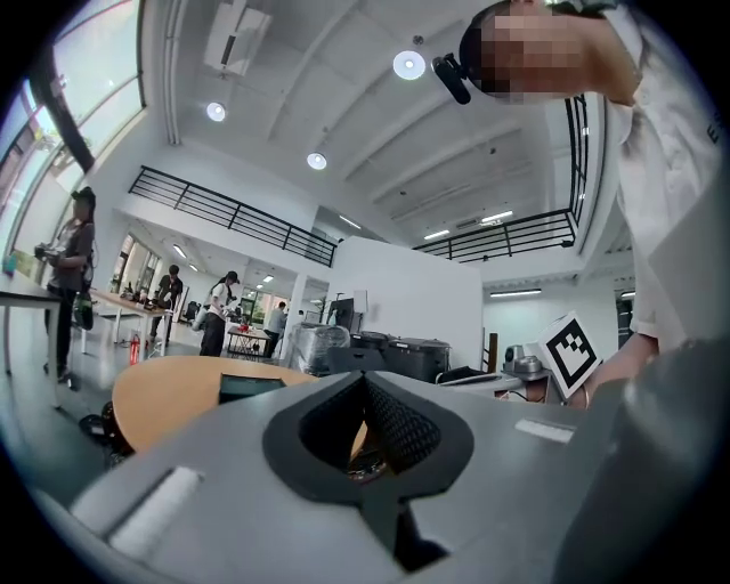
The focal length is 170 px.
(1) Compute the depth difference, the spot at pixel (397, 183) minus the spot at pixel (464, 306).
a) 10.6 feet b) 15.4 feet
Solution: a
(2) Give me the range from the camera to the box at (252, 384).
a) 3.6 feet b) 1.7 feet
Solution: b
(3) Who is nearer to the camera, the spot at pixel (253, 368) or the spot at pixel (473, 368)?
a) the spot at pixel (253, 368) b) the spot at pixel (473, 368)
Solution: a
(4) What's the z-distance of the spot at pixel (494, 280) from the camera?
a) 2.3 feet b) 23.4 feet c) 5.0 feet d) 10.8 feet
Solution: d
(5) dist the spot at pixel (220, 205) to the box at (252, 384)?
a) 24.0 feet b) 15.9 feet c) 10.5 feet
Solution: b
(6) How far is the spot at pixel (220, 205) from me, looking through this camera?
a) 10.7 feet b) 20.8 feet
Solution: a
